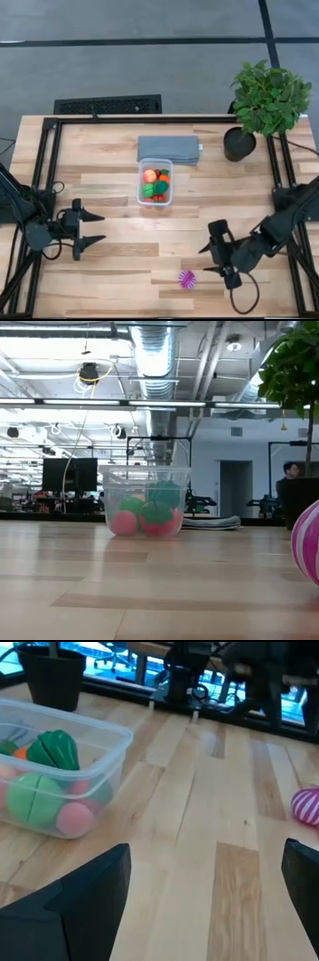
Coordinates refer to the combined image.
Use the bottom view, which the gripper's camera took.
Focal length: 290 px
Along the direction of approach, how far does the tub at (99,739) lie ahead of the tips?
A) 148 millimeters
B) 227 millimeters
B
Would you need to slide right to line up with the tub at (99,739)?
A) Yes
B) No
B
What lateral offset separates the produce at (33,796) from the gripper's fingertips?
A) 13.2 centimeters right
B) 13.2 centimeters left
B
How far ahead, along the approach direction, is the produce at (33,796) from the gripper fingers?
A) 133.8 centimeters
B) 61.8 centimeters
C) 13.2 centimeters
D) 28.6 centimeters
C
